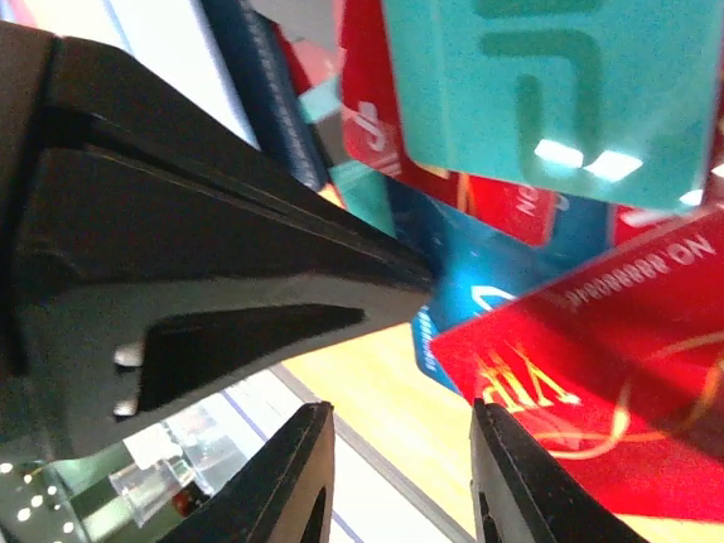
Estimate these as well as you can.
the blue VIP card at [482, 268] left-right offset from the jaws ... 17 mm right
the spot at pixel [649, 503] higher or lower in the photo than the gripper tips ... lower
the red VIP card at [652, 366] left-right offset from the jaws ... 42 mm right
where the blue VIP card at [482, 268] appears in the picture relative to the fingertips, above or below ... above
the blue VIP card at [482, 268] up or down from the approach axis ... up
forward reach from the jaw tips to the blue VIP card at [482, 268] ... 20 mm
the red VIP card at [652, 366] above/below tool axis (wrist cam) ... 18 mm up
